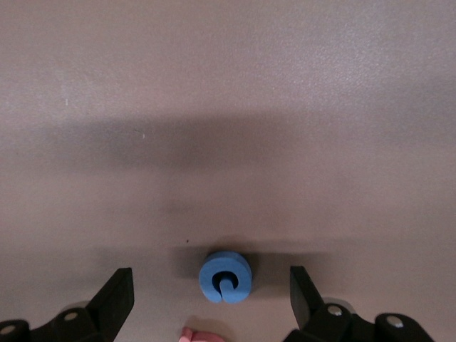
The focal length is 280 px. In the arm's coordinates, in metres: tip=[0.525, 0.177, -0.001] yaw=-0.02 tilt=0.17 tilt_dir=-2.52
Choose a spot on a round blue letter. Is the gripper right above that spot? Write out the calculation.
Round blue letter: pixel (225, 276)
Spot straight below the gripper: (211, 272)
Error right in the picture: about 0.009 m
Error up in the picture: about -0.001 m
Picture right, in the arm's axes = (cos(yaw), sin(yaw)) = (cos(-0.02), sin(-0.02)) = (1.000, -0.020)
Picture up, in the arm's axes = (-sin(yaw), cos(yaw)) = (0.020, 1.000)
Move = error right * picture right + error up * picture up = 0.009 * (1.000, -0.020) + (-0.001) * (0.020, 1.000) = (0.009, -0.001) m
Target = tip + move = (0.525, 0.177) + (0.009, -0.001) = (0.534, 0.176) m
Distance to move = sqrt(0.009^2 + (-0.001)^2) = 0.009 m
Lined up (within 0.02 m)? 0.009 < 0.02, so yes
